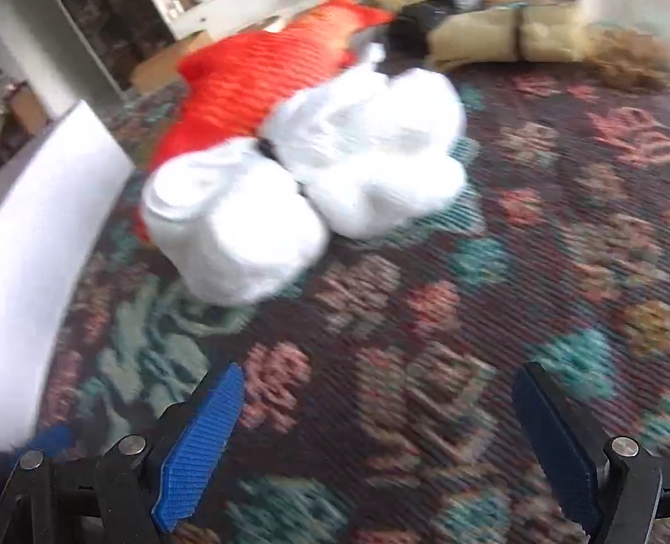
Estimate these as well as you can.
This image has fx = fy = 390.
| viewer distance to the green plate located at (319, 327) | not found |
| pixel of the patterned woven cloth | (569, 233) |
